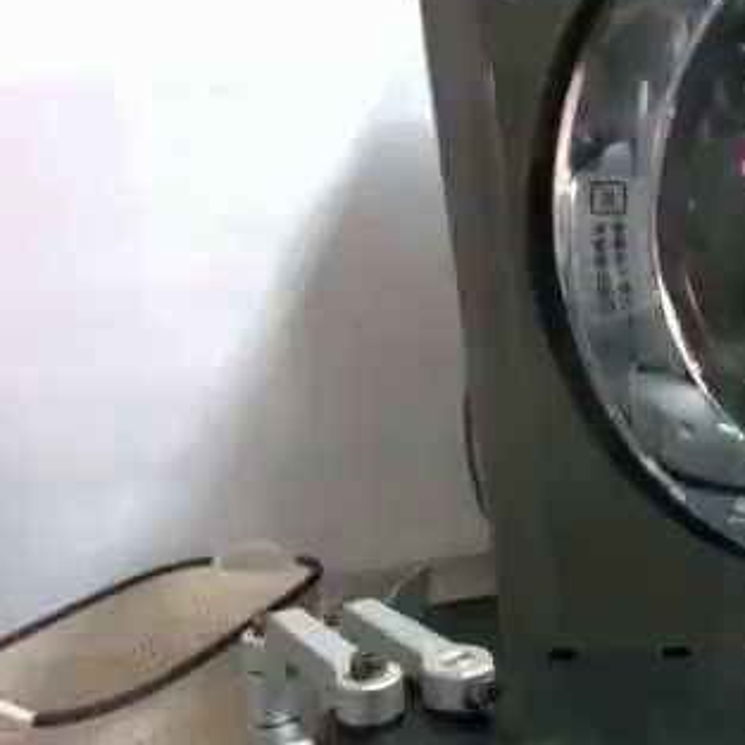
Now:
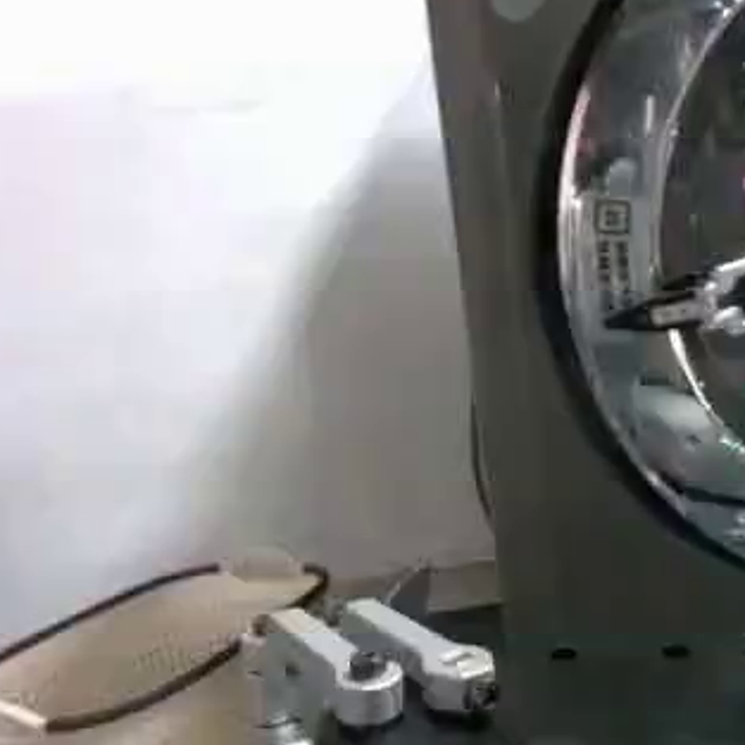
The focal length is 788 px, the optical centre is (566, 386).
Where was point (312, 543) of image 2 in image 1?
[306, 538]
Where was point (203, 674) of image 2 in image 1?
[194, 667]
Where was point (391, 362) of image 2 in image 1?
[383, 354]
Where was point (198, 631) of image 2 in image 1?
[189, 625]
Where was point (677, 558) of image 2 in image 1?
[674, 547]
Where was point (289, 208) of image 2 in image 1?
[279, 198]
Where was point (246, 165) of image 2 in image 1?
[235, 154]
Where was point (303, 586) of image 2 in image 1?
[296, 577]
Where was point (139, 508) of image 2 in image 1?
[128, 502]
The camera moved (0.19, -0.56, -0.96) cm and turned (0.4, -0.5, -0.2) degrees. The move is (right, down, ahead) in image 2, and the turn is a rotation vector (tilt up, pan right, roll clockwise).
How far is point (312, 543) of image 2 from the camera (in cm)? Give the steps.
In image 1: (306, 538)
Lens distortion: small
Corrected for the turn = (306, 538) rotated by (-0.4, 0.5, 0.2) degrees = (313, 542)
Disparity in x = 313 - 312 = 1 px, too small to triangulate
Estimated depth ≈ 149.9 cm
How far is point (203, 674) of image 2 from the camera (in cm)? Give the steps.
In image 1: (194, 667)
Lens distortion: small
Corrected for the turn = (194, 667) rotated by (-0.4, 0.5, 0.2) degrees = (200, 671)
Disparity in x = 200 - 203 = -3 px, too small to triangulate
Estimated depth ≈ 77.8 cm
